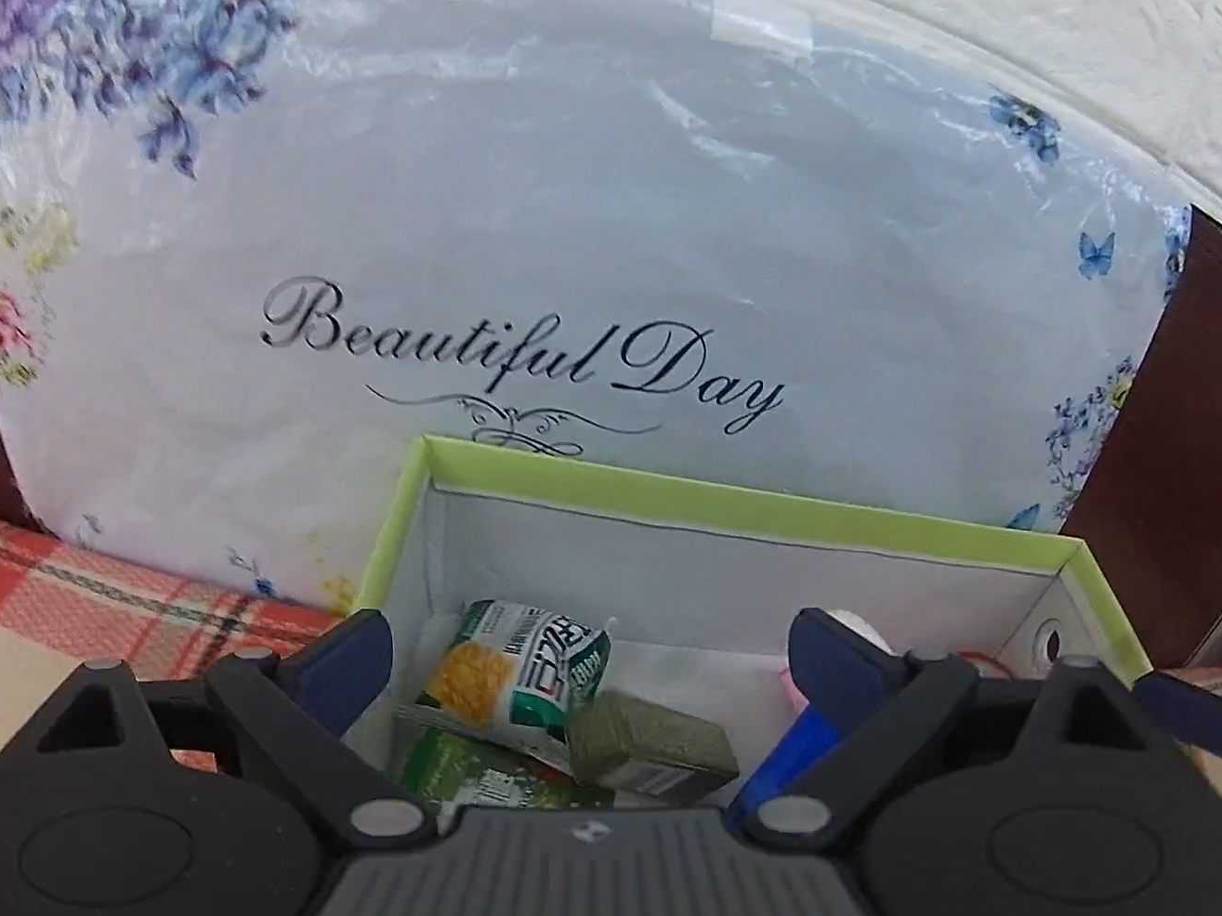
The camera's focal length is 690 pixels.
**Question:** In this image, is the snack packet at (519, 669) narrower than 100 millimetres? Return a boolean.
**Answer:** true

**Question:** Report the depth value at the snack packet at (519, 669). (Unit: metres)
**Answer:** Somewhere near 0.229 metres.

